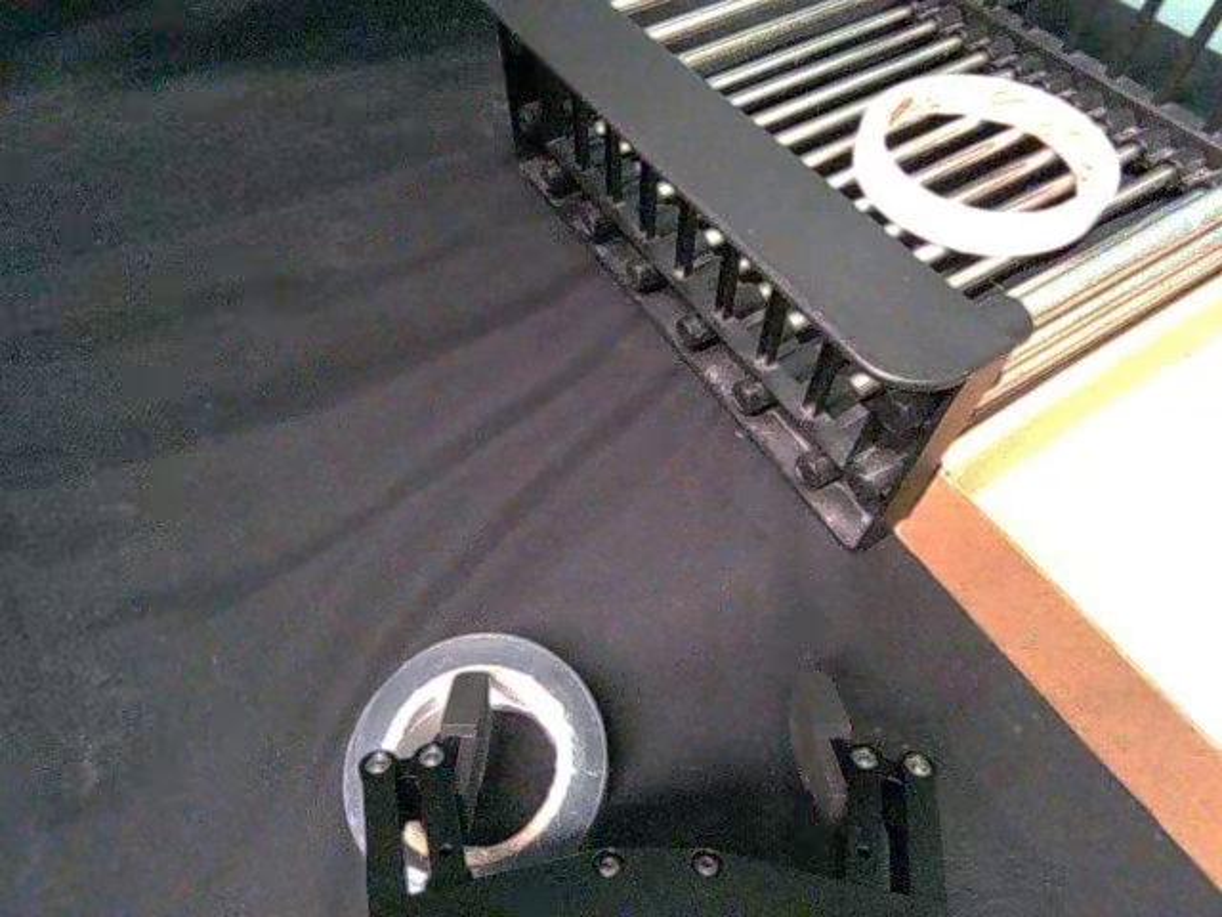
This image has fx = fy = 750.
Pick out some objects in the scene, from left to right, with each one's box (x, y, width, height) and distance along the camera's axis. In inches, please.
white ring: [344, 634, 263, 258], 7.1 in
black roller conveyor: [485, 0, 737, 548], 7.2 in
white ring: [853, 75, 268, 181], 11.0 in
brown cardboard box: [899, 478, 323, 408], 6.7 in

